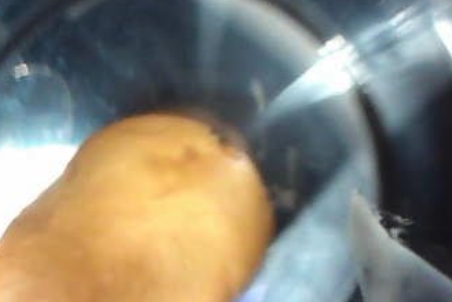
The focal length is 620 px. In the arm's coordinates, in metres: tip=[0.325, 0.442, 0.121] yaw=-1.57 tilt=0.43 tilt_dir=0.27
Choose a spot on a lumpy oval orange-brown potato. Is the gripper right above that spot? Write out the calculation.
Lumpy oval orange-brown potato: at (101, 294)
Spot straight below the gripper: (146, 223)
Gap right in the picture ~ -0.009 m
Gap up in the picture ~ -0.013 m
Picture right, in the arm's axes = (cos(yaw), sin(yaw)) = (cos(-1.57), sin(-1.57)) = (0.001, -1.000)
Picture up, in the arm's axes = (-sin(yaw), cos(yaw)) = (1.000, 0.001)
Move = gap right * picture right + gap up * picture up = -0.009 * (0.001, -1.000) + (-0.013) * (1.000, 0.001) = (-0.013, 0.009) m
Target = tip + move = (0.325, 0.442) + (-0.013, 0.009) = (0.312, 0.451) m
Length of the move = sqrt((-0.013)**2 + 0.009**2) = 0.016 m
Lined up (within 0.02 m)? 0.016 < 0.02, so yes
